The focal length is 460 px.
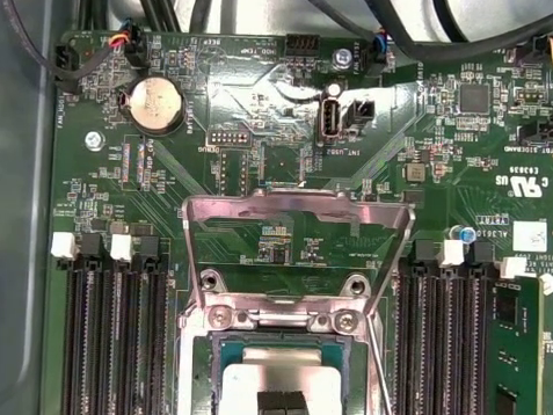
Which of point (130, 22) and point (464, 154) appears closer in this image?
point (130, 22)

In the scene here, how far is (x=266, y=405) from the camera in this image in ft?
0.466

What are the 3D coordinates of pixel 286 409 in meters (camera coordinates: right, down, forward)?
(0.003, 0.061, 0.137)

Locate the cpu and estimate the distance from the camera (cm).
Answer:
(285, 369), 16.4 cm

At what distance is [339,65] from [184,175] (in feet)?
0.240

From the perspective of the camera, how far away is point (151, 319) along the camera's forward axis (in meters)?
0.168

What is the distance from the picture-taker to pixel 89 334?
0.546 ft

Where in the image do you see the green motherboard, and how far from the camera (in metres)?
(269, 170), 0.177 metres

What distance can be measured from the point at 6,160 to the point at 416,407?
168 mm

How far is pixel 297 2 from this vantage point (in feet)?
0.640

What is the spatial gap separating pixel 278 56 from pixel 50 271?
0.120 metres

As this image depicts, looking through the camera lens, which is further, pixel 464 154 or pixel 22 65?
pixel 464 154

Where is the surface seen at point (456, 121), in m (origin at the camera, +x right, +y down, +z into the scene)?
(0.069, -0.033, 0.182)

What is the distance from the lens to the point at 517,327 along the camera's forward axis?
15.5 centimetres

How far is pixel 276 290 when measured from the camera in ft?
0.568

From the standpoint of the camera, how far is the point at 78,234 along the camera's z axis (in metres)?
0.171

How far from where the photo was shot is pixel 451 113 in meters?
0.182

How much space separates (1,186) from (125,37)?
6.5 centimetres
